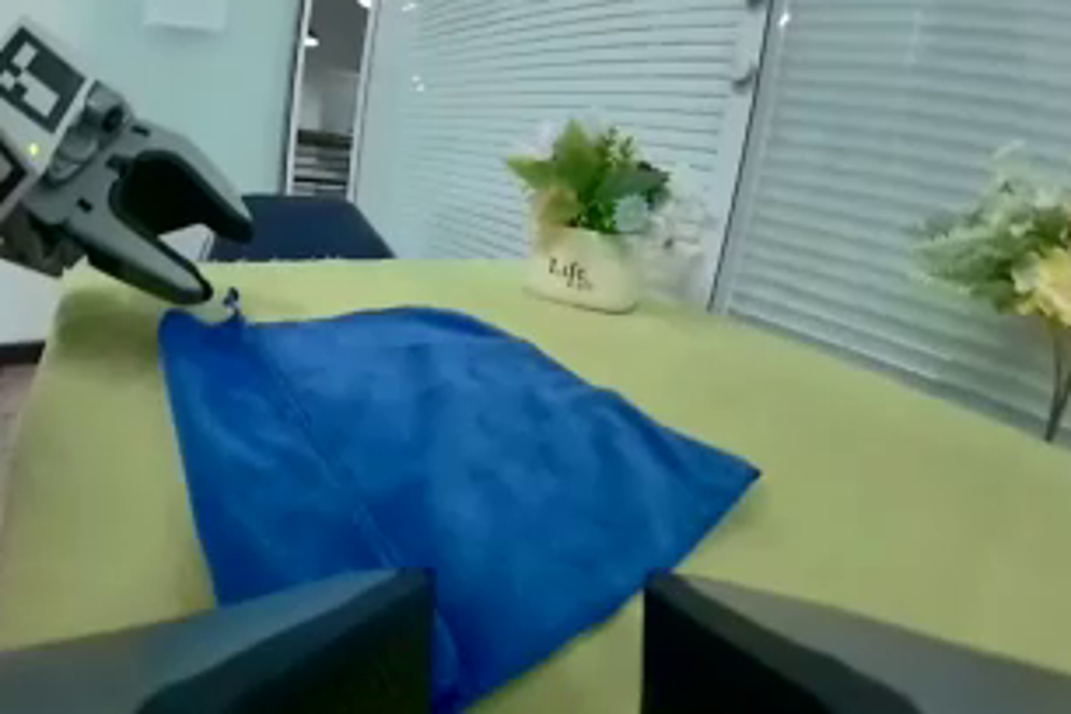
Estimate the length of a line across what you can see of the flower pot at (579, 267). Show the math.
Physical size ~ 10.7 cm
Edge pixels: (531, 260), (635, 277)
Size in pixels = sqrt((635 - 531)**2 + (277 - 260)**2) = 105 px
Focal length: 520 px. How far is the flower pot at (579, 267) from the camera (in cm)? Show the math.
Distance = focal length * physical size / size in pixels = 520 * 10.7 / 105 = 53.0 cm
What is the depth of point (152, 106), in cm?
166.7
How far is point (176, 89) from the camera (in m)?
1.699
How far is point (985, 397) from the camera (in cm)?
38.6
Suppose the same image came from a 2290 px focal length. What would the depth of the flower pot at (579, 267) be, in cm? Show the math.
Distance = focal length * physical size / size in pixels = 2290 * 10.7 / 105 = 233.4 cm
